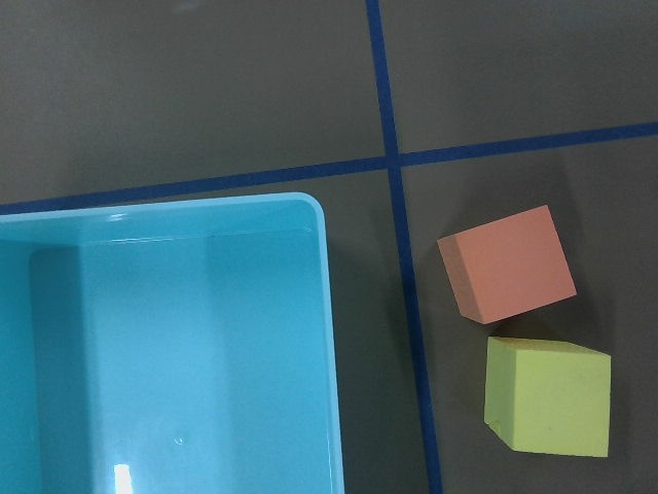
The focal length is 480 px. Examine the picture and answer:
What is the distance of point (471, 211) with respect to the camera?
0.367 m

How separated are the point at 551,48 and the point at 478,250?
183 mm

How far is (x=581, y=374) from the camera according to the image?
0.305 m

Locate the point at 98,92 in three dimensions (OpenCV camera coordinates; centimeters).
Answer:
(-18.2, -12.4, 37.6)

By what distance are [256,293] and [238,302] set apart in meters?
0.016

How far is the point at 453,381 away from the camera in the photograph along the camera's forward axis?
0.364 meters

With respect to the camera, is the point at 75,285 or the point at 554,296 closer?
the point at 554,296

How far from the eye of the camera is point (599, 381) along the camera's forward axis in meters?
0.304

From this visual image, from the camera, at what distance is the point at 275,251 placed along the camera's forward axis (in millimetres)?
368

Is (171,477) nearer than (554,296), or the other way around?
(554,296)

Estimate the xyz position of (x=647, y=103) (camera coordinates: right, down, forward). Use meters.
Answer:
(0.245, -0.112, 0.366)

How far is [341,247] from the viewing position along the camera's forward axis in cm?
36.9

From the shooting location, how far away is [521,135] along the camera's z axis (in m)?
0.368

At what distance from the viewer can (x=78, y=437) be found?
14.43 inches

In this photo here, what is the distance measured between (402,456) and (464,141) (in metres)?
0.246

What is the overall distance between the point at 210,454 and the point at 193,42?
32.0 centimetres

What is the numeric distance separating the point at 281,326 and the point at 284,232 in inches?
2.87

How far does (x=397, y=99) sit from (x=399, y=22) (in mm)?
61

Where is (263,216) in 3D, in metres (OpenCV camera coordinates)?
(-0.043, -0.021, 0.313)

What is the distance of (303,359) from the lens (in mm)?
365

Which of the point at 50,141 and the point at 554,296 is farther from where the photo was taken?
the point at 50,141
